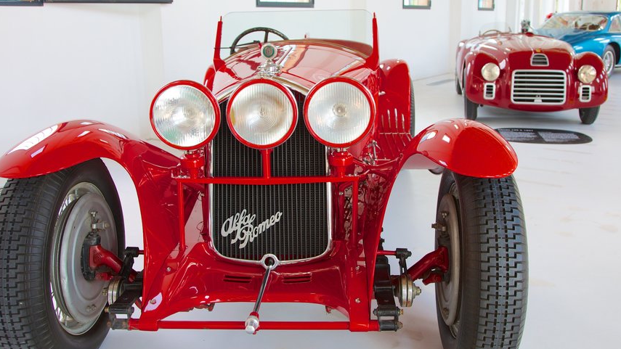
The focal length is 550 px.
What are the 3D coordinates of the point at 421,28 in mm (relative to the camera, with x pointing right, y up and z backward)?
(2068, 2717, -10160)

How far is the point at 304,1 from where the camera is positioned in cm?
746

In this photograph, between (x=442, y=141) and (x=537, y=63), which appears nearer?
(x=442, y=141)

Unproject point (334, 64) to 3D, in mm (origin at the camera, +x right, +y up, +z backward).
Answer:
(107, 489, -2436)

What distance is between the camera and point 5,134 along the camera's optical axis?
440cm

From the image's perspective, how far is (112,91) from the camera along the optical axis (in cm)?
517

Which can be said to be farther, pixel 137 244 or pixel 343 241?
pixel 137 244

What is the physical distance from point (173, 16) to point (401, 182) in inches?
114

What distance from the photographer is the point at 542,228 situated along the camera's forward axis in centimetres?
304

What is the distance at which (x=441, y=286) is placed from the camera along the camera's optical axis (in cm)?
198

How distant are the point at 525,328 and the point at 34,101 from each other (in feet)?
13.4

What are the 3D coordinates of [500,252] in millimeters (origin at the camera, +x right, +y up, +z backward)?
(556, -230, -1606)

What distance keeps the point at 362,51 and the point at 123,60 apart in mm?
3050

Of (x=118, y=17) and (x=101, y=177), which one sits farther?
(x=118, y=17)

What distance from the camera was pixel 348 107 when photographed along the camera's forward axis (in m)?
1.77

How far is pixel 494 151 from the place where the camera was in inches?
65.0

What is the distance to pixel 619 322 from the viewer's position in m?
2.10

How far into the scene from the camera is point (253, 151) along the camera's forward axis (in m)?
1.97

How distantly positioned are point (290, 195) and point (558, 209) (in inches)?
81.9

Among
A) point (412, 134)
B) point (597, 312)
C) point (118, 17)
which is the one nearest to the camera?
point (597, 312)

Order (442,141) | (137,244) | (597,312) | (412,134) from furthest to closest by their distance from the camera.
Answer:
(412,134) > (137,244) > (597,312) > (442,141)

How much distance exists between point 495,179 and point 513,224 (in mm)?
152

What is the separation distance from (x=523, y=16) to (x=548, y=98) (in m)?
12.5
